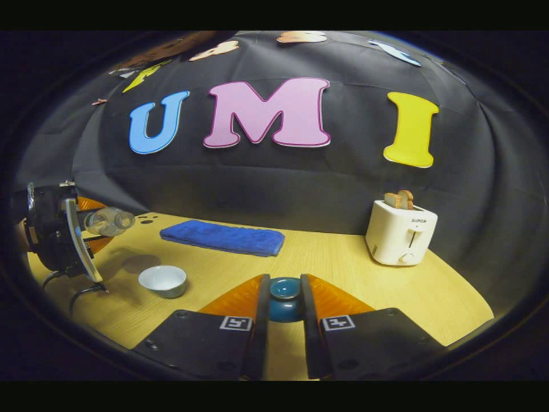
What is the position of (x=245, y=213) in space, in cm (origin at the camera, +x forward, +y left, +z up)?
(56.1, 9.6, -2.8)

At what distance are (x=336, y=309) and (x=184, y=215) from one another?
2.223ft

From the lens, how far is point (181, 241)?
15.86 inches

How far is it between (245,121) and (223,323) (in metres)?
0.510

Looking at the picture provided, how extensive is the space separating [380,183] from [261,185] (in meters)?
0.361

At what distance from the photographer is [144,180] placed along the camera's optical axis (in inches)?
21.42

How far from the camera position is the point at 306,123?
1.358 ft

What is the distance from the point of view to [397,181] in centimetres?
42.6

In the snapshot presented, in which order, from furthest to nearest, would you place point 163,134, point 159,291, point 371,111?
point 163,134, point 371,111, point 159,291

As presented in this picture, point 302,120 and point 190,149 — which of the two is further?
point 190,149

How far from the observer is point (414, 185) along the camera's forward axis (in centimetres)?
41.4

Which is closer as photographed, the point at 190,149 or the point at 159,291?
the point at 159,291

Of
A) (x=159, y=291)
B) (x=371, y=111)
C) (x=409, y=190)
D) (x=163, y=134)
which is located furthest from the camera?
(x=163, y=134)

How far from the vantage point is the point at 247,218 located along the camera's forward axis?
56.7cm

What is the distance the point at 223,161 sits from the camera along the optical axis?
1.644 ft

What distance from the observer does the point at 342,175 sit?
457 mm

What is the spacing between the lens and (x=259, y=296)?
97mm

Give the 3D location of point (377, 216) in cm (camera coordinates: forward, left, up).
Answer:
(38.6, -26.4, -2.4)

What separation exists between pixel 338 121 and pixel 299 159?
173 mm

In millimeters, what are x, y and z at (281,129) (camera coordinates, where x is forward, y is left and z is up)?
(433, -17, 240)

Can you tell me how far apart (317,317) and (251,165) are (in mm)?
476

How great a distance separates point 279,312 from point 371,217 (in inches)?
17.51

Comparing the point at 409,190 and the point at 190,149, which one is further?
the point at 190,149
